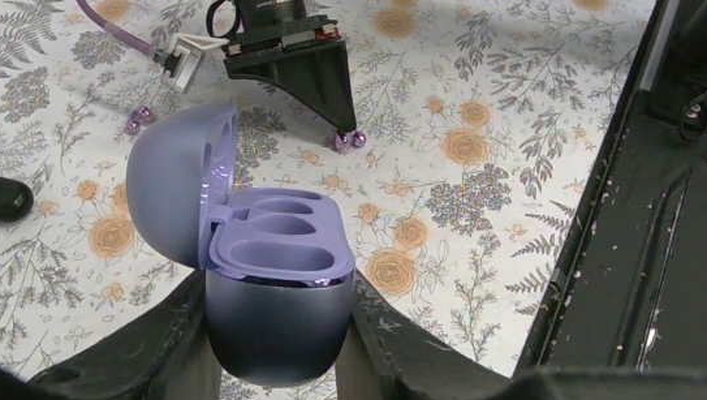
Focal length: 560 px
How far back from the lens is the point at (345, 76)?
Approx. 47.9 centimeters
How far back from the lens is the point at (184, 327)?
Approx. 9.3 centimeters
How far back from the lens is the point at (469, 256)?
Approx. 47.6 centimeters
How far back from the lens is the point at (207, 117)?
Approx. 12.1 centimeters
